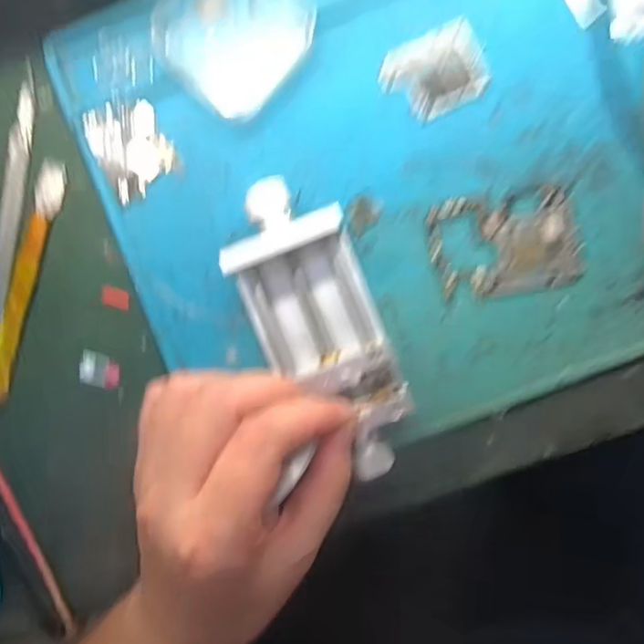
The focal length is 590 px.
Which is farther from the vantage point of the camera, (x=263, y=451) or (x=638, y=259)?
(x=638, y=259)

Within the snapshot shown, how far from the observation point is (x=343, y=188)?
0.960 feet

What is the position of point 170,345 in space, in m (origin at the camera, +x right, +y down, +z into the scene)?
(-0.077, 0.012, 0.300)

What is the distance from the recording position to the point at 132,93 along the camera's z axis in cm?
29.3

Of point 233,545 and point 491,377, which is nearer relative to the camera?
point 233,545

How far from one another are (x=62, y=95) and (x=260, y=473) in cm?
21.5

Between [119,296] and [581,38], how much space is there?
0.849ft

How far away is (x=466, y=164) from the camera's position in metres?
0.29

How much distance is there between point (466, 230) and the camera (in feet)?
0.95

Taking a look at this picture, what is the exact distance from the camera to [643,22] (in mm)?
282

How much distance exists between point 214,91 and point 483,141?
13.4cm

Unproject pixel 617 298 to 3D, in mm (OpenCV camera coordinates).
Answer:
(143, -11, 289)

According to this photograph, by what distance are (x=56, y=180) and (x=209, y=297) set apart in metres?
0.10

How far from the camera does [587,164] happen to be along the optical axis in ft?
0.93

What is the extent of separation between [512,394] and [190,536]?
0.544 feet

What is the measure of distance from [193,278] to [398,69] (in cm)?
14.2

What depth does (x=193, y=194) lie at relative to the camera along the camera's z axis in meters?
0.30

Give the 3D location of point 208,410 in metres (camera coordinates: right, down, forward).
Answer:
(-0.043, 0.034, 0.225)

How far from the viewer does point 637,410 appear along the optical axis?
28.9cm

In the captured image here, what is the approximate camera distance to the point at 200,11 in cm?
28.7
